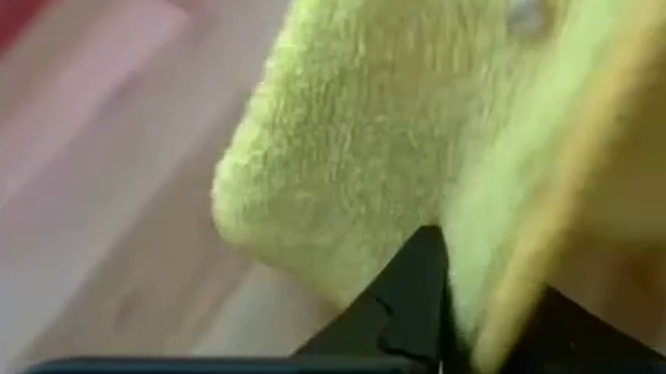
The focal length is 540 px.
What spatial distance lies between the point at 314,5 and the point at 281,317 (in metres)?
0.093

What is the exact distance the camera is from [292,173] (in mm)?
136

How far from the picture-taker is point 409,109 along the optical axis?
0.404 ft

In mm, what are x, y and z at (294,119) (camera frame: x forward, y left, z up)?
(132, 9, 17)

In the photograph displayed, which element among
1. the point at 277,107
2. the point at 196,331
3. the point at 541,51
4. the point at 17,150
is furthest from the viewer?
the point at 17,150

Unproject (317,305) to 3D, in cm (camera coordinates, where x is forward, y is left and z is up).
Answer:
(16.9, 0.4, -3.6)

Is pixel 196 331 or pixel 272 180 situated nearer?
pixel 272 180

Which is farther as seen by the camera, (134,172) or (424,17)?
(134,172)

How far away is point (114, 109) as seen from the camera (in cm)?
21.2

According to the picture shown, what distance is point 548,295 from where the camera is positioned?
0.072 m

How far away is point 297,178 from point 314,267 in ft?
0.080

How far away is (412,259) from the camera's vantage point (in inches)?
3.42

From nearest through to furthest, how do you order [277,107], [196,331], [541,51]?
[541,51], [277,107], [196,331]

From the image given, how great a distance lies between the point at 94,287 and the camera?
0.182m

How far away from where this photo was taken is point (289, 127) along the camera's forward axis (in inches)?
5.25

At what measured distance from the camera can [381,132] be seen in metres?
0.127

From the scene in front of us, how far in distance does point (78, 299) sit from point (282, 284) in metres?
0.064

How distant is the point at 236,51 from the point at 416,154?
118mm

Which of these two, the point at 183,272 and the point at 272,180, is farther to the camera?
the point at 183,272

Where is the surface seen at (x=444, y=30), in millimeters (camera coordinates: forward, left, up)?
(116, -25, 35)

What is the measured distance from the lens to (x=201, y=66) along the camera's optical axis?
216mm

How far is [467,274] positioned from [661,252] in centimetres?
11.1
